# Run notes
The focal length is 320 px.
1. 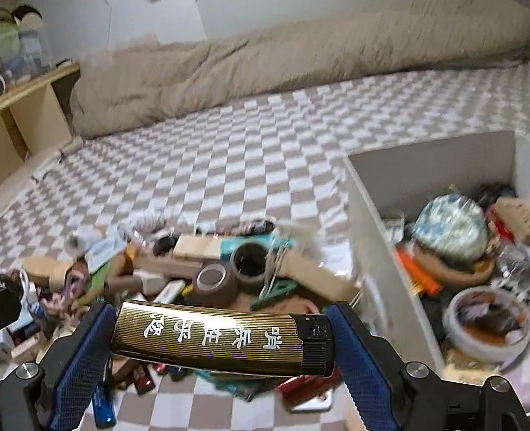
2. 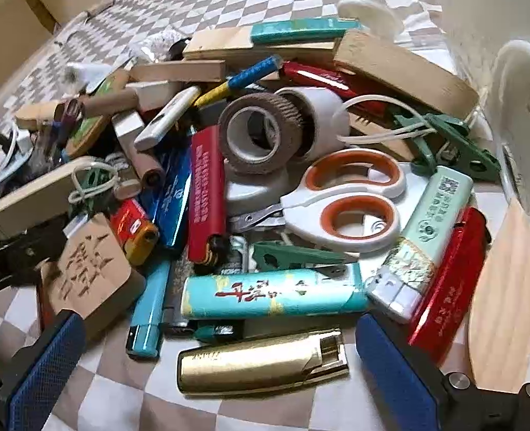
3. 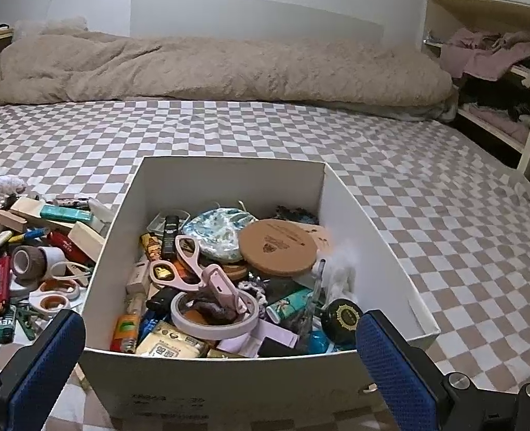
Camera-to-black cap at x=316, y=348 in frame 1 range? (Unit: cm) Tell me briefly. That's 10.2 cm.
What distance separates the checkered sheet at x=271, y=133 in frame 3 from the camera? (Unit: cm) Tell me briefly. Roughly 86.3 cm from the viewpoint.
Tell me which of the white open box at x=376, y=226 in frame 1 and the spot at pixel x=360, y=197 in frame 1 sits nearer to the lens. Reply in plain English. The white open box at x=376, y=226 in frame 1, by the look of it.
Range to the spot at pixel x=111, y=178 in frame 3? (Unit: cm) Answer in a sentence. The camera is 57.7 cm from the spot at pixel x=111, y=178 in frame 3.
